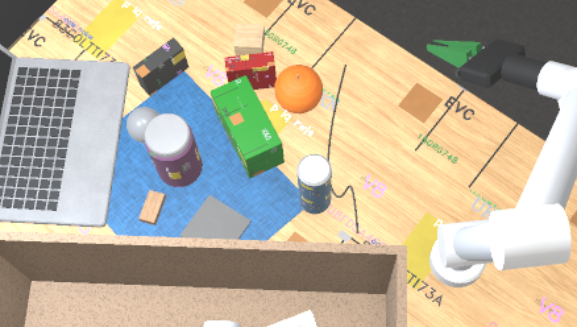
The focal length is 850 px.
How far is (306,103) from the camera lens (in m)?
1.419

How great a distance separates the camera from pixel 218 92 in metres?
1.404

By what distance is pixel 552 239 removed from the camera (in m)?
0.894

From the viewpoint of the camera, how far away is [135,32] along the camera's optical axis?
5.085ft

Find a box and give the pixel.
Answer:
(161, 66)

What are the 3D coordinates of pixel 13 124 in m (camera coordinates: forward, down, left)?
(1.471, -0.066, 0.472)

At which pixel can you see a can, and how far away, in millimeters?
[314,183], 1277 millimeters

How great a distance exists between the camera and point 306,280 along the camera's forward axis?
1282mm

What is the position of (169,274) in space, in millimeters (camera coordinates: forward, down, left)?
(1293, 171, 183)

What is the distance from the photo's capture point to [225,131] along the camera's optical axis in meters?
1.451

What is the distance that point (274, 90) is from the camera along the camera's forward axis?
144.3 centimetres

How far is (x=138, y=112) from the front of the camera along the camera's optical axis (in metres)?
1.419
